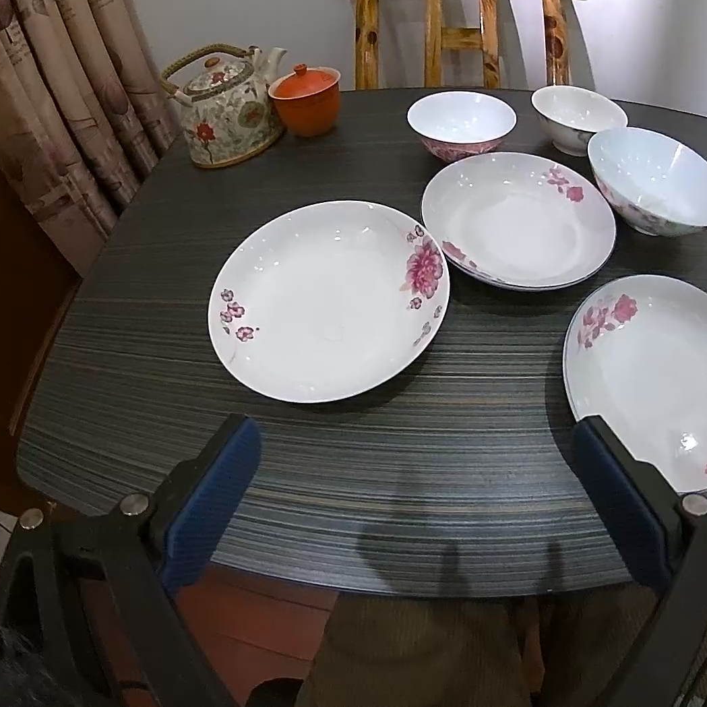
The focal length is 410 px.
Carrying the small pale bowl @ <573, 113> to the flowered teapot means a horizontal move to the left in the frame.
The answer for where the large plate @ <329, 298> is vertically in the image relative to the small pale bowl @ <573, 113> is down.
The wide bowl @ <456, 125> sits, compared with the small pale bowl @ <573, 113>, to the left in the photo.
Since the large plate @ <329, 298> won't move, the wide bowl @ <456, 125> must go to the left in the image to meet it.
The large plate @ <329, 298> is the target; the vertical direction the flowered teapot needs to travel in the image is down.
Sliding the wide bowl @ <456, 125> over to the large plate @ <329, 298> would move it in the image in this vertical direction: down.
